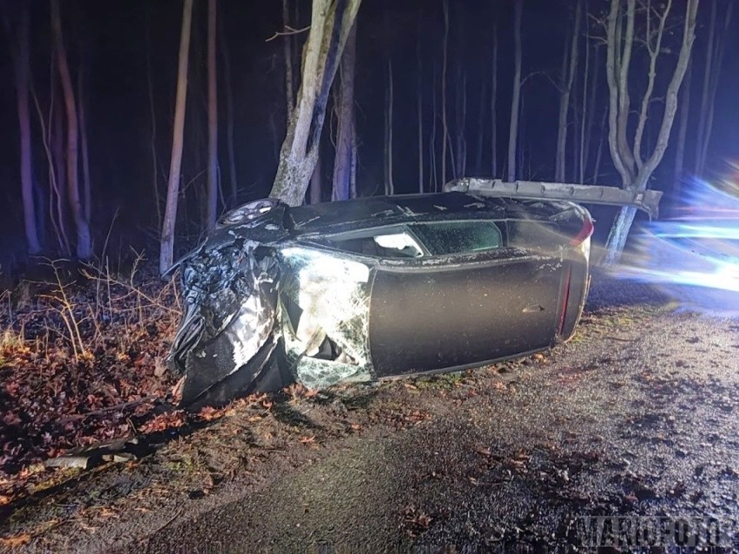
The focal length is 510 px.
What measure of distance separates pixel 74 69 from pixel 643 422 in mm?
19004

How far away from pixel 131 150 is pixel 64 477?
23.7 meters

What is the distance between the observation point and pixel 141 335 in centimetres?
584

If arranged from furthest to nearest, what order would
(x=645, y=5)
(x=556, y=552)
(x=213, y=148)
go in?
(x=213, y=148)
(x=645, y=5)
(x=556, y=552)

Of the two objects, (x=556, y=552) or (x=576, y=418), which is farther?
(x=576, y=418)

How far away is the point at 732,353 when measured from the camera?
479 cm

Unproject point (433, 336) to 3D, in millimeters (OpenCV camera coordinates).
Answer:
(503, 466, 4024)

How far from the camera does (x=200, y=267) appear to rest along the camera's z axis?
4.38m

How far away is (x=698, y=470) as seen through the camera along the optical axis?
301 centimetres

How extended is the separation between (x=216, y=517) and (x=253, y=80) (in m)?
22.2

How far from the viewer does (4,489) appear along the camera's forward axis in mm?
3131

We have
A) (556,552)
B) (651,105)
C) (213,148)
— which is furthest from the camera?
(651,105)

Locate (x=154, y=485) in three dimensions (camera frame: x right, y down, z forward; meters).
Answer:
(-1.30, 1.27, 3.11)

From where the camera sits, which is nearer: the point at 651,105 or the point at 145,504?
the point at 145,504

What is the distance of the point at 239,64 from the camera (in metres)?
21.1

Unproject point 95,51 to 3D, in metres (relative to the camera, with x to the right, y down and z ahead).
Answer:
(-9.98, -8.22, 18.73)

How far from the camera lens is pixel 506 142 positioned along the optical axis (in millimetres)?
31398

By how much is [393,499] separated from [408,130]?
2913cm

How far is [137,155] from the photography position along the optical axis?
2396cm

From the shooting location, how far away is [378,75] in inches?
944

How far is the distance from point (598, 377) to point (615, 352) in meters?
0.71

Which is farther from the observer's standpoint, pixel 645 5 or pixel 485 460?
pixel 645 5

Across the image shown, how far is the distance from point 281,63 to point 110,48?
8.24m
